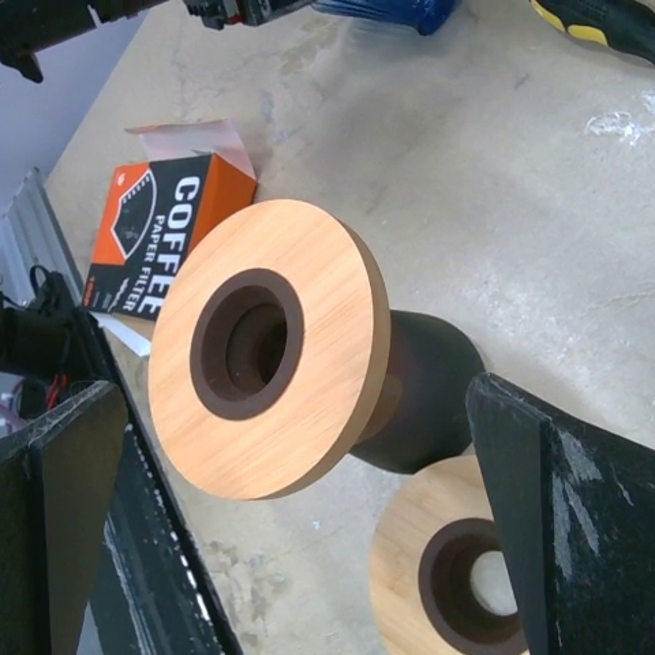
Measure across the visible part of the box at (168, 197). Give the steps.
True size ≈ 18.5 cm
Endpoints: (91, 310), (222, 120)
Size in the image = sqrt((222 - 91)^2 + (310 - 120)^2) = 231 px
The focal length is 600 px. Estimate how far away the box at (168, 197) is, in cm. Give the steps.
Distance from the camera = focal length * true size / size in the image = 600 * 18.5 / 231 = 48.1 cm
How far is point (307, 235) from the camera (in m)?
0.226
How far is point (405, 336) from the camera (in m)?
0.287
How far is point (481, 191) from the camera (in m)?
0.346
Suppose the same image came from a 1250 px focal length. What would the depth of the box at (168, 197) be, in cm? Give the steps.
Distance from the camera = focal length * true size / size in the image = 1250 * 18.5 / 231 = 100.1 cm
